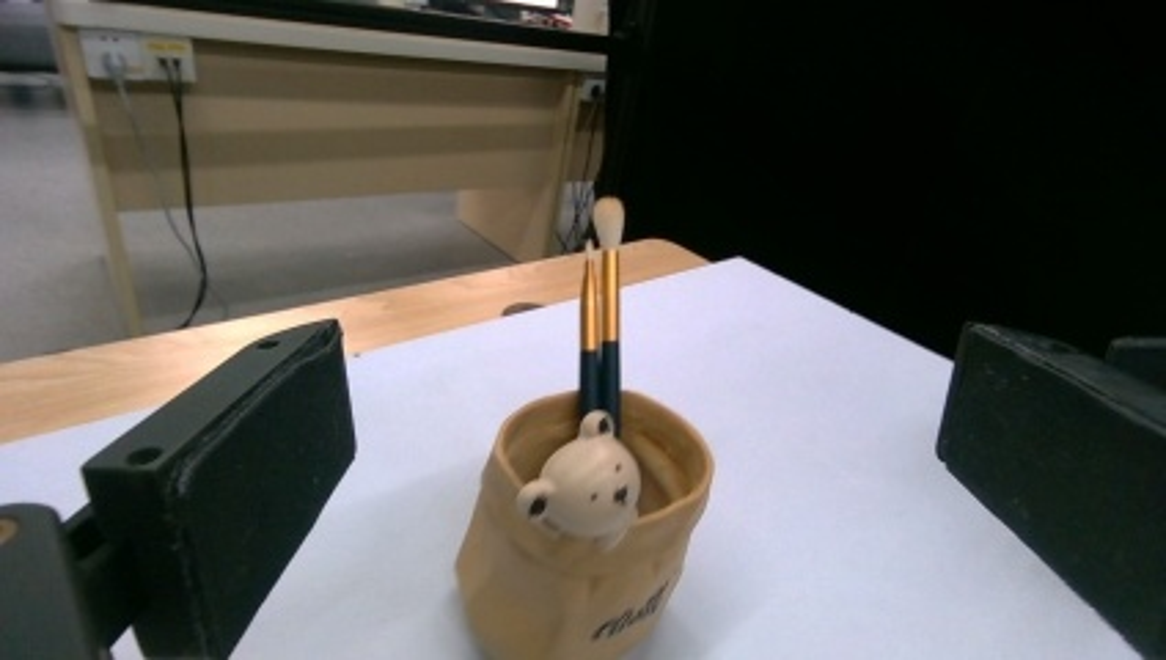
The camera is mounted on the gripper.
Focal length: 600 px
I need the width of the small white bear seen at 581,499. Around 1.1 in
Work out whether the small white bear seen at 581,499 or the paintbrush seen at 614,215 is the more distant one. The paintbrush
